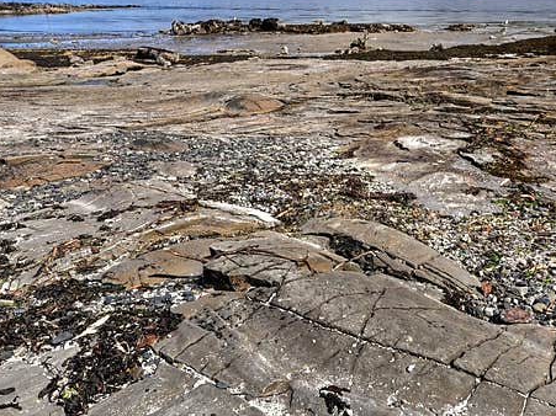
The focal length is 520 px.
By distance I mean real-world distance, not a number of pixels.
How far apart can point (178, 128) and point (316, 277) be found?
32.3 feet

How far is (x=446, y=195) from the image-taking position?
8.60 m

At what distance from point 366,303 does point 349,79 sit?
17.1m

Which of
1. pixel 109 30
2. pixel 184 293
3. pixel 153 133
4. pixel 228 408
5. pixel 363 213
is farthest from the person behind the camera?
pixel 109 30

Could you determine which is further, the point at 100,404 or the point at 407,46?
the point at 407,46

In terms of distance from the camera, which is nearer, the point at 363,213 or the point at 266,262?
the point at 266,262

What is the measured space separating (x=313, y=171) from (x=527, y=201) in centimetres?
382

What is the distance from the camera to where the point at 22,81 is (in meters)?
22.7

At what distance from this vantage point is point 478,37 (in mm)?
37926

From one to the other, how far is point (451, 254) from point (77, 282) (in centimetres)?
452

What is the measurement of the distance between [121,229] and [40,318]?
218 centimetres

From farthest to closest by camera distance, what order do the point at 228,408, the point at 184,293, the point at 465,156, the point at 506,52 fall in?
1. the point at 506,52
2. the point at 465,156
3. the point at 184,293
4. the point at 228,408

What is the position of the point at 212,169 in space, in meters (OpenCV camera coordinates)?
(-1.26, -0.74, 10.39)

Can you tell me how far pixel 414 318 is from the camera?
4706mm

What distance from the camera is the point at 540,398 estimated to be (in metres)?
3.86

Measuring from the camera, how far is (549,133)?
12227 mm

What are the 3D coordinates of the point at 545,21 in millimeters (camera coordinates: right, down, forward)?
(27016, -18708, 53313)

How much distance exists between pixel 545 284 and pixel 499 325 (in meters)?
1.31

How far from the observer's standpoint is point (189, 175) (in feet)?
33.0

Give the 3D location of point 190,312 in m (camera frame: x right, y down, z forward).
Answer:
(-0.87, 1.05, 5.20)

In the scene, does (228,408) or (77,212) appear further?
(77,212)

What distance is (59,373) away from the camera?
14.7 ft

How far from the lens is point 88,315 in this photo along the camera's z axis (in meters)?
5.34
